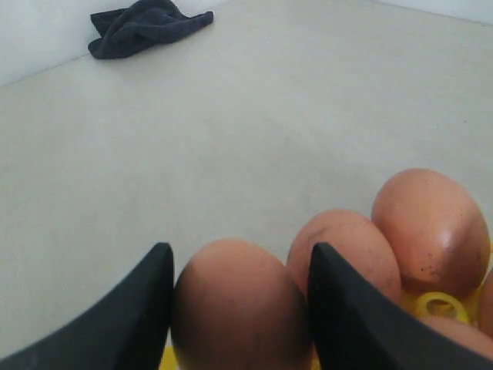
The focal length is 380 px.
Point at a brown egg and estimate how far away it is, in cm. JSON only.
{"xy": [240, 317], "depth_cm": 10.2}
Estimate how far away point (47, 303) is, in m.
0.240
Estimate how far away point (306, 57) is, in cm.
45.2
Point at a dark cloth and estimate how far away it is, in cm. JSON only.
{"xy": [129, 31], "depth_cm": 58.7}
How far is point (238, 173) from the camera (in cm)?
30.2
